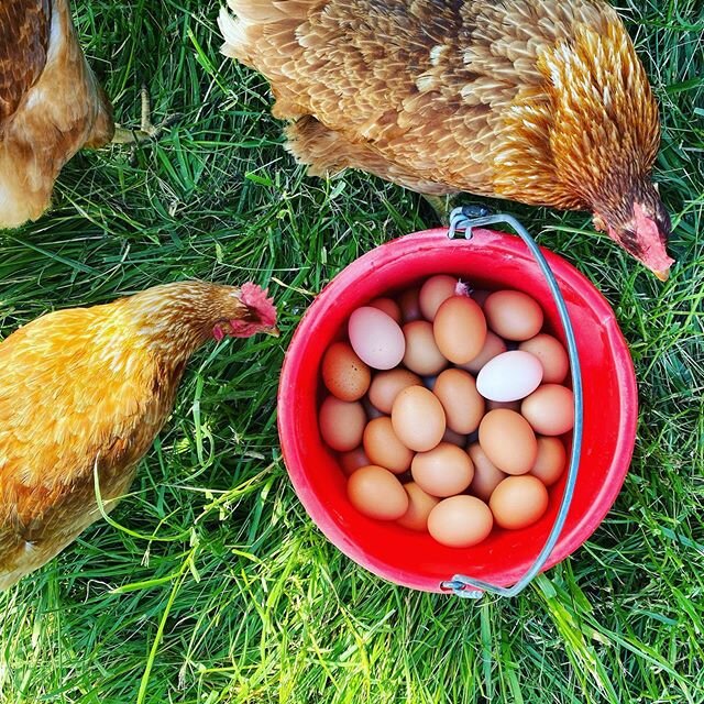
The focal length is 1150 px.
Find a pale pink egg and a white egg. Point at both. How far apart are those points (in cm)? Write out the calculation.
Pale pink egg: pixel (376, 338), depth ≈ 95.0 cm
White egg: pixel (509, 376), depth ≈ 93.6 cm
Difference in the image plane ≈ 11.2 cm
Depth difference = 95.0 - 93.6 = 1.4 cm
Distance = √(difference in the image plane² + depth difference²) = √(11.2² + 1.4²) = 11.3 cm
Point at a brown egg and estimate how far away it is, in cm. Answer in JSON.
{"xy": [460, 329], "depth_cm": 93.7}
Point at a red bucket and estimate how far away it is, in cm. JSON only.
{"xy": [480, 272], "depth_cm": 97.5}
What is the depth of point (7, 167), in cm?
89.3
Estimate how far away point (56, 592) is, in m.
1.046
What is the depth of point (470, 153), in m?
0.879
